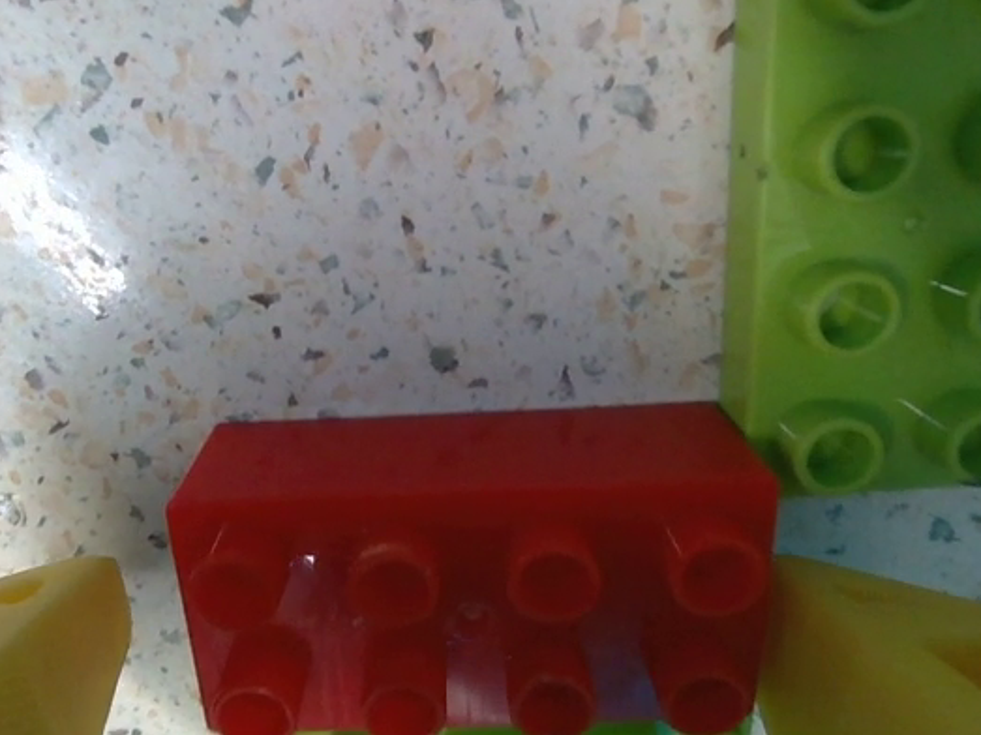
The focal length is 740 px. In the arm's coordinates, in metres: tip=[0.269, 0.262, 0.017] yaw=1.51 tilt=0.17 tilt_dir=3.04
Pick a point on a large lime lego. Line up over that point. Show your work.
Large lime lego: at (867, 179)
Spot straight below the gripper: (430, 591)
Error right in the image ≈ 0.043 m
Error up in the image ≈ 0.052 m
Image right, in the arm's axes = (cos(yaw), sin(yaw)) = (cos(1.51), sin(1.51)) = (0.061, 0.998)
Image up, in the arm's axes = (-sin(yaw), cos(yaw)) = (-0.998, 0.061)
Move = error right × image right + error up × image up = 0.043 × (0.061, 0.998) + 0.052 × (-0.998, 0.061) = (-0.049, 0.046) m
New position = tip + move = (0.269, 0.262) + (-0.049, 0.046) = (0.220, 0.308) m
Distance to move = √((-0.049)² + 0.046²) = 0.067 m
Lined up before moving (within 0.02 m)? 0.067 ≥ 0.02, so no
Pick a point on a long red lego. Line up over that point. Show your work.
Long red lego: at (473, 565)
Spot straight below the gripper: (430, 591)
Error right in the image ≈ 0.004 m
Error up in the image ≈ 0.011 m
Image right, in the arm's axes = (cos(yaw), sin(yaw)) = (cos(1.51), sin(1.51)) = (0.061, 0.998)
Image up, in the arm's axes = (-sin(yaw), cos(yaw)) = (-0.998, 0.061)
Move = error right × image right + error up × image up = 0.004 × (0.061, 0.998) + 0.011 × (-0.998, 0.061) = (-0.011, 0.005) m
New position = tip + move = (0.269, 0.262) + (-0.011, 0.005) = (0.258, 0.267) m
Distance to move = √((-0.011)² + 0.005²) = 0.012 m
Lined up before moving (within 0.02 m)? 0.012 < 0.02, so yes
